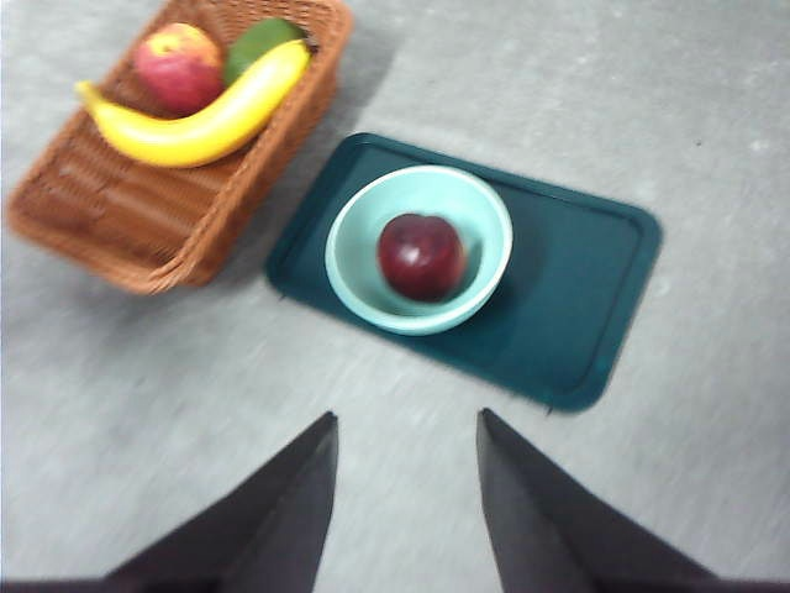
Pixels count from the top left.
Tell the distance of the fingers tips to the red apple-like fruit. Use inches. A rough figure will do. Leave out the unit. 17
To aim at the yellow banana, must I shift up or down in what my camera sees? up
Do you know how far the fingertips are from the teal bowl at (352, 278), in inches? A rough figure will do. Leave out the unit. 10
How far does the hand have to reach forward to get level with the yellow banana, in inches? A rough figure will do. Leave out the unit. 14
I need to center on the yellow banana. Shift left or right? left
